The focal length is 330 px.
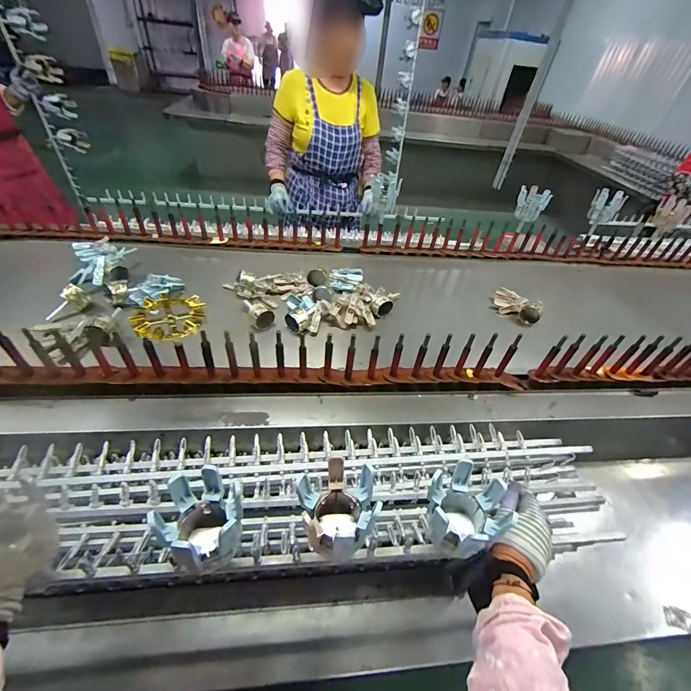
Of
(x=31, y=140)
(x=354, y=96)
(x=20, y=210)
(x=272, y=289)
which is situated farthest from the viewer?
(x=31, y=140)

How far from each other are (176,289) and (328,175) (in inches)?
35.94

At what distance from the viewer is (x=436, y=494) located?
0.454m

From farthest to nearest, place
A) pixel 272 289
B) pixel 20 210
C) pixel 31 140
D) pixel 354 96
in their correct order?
pixel 31 140, pixel 354 96, pixel 20 210, pixel 272 289

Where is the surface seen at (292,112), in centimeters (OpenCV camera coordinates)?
(-22.8, -99.3, 142.6)

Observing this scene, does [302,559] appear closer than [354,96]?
Yes

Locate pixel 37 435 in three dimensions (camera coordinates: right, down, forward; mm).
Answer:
(-588, 172, 639)

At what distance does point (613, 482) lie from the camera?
0.937m

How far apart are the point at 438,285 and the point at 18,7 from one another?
207.4 cm

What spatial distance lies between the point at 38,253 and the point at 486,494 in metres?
1.499

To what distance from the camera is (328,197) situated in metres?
1.583

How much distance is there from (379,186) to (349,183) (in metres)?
0.587

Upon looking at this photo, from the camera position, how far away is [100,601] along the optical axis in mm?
601

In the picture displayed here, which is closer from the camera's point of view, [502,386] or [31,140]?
[502,386]

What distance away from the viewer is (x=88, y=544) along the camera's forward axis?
0.525 metres

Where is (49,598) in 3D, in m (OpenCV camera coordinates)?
(-0.500, 0.429, 0.565)

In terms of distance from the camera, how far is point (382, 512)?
0.607 metres

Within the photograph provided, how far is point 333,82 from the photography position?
4.926 feet

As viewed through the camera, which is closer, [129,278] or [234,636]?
[234,636]

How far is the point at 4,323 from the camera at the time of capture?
1.118 metres

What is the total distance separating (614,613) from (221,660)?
78.7 cm

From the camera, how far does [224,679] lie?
0.586 m

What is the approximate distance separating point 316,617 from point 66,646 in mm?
425
